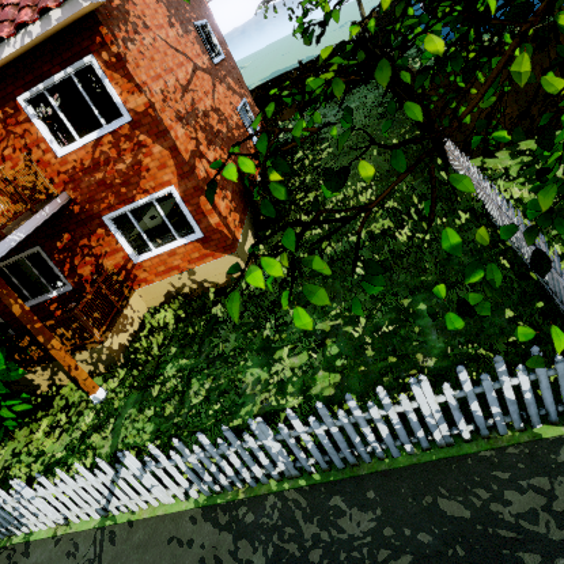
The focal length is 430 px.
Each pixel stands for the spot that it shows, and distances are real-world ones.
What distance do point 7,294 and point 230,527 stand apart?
5.61 meters

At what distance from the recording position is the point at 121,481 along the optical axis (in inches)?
253

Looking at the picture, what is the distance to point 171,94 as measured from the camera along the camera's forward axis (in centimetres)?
975

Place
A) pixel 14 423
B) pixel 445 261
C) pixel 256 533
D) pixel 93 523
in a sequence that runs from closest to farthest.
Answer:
pixel 256 533 → pixel 93 523 → pixel 445 261 → pixel 14 423

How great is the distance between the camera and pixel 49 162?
30.7ft

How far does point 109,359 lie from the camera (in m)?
9.91

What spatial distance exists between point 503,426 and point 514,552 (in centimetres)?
125

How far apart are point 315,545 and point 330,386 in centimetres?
218

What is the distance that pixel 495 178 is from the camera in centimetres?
945

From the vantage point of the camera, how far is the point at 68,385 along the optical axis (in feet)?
34.4

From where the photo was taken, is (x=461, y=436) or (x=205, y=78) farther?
(x=205, y=78)

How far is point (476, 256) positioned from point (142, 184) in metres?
7.04

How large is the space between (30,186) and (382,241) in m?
7.59

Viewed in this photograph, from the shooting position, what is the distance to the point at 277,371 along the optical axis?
25.3ft

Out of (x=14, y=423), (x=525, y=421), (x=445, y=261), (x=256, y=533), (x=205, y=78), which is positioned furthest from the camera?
(x=205, y=78)

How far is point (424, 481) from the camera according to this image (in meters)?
5.30

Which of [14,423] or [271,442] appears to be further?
[14,423]

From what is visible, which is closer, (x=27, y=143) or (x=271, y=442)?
(x=271, y=442)

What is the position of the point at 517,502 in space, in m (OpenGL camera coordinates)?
(2.39, -2.21, -4.75)

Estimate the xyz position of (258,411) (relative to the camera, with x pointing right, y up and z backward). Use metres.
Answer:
(-0.38, -2.03, -7.21)

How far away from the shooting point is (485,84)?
5.37 ft

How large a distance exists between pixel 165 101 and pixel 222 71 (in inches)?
247

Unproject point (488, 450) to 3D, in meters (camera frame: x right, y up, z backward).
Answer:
(2.36, -1.89, -5.26)
